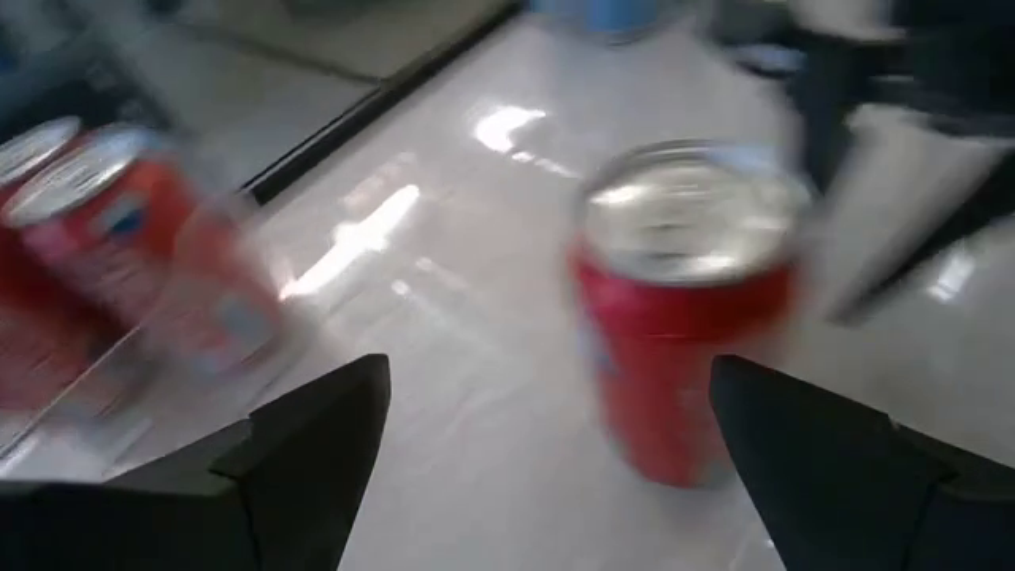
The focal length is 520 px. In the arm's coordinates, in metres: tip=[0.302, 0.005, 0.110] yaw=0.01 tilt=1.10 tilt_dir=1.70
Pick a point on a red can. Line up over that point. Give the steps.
Red can: at (57, 333)
Going straight down, the gripper lands at: (609, 544)
Error right in the image ≈ -0.263 m
Error up in the image ≈ 0.099 m
Image right, in the arm's axes = (cos(yaw), sin(yaw)) = (cos(0.01), sin(0.01)) = (1.000, 0.010)
Image up, in the arm's axes = (-sin(yaw), cos(yaw)) = (-0.010, 1.000)
Move = error right × image right + error up × image up = -0.263 × (1.000, 0.010) + 0.099 × (-0.010, 1.000) = (-0.264, 0.096) m
New position = tip + move = (0.302, 0.005) + (-0.264, 0.096) = (0.038, 0.101) m
Length of the move = √((-0.264)² + 0.096²) = 0.281 m
Lined up to begin with (within 0.02 m)? 0.281 ≥ 0.02, so no
